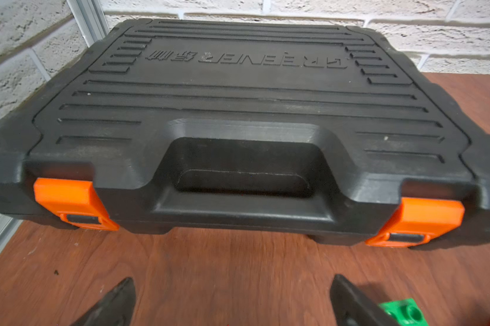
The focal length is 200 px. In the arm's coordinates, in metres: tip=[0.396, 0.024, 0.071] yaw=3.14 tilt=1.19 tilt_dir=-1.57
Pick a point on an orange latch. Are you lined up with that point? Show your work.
Orange latch: pixel (69, 198)
Going straight down, the gripper lands at: (235, 307)
Gap right in the image ≈ -0.099 m
Gap up in the image ≈ 0.042 m
Image right, in the arm's axes = (cos(yaw), sin(yaw)) = (cos(3.14), sin(3.14)) = (-1.000, 0.002)
Image up, in the arm's axes = (-sin(yaw), cos(yaw)) = (-0.002, -1.000)
Move = gap right × image right + gap up × image up = -0.099 × (-1.000, 0.002) + 0.042 × (-0.002, -1.000) = (0.099, -0.042) m
Goal = tip + move = (0.396, 0.024) + (0.099, -0.042) = (0.495, -0.018) m
Distance to move = √(0.099² + (-0.042)²) = 0.108 m
Lined up (within 0.02 m)? 0.108 ≥ 0.02, so no
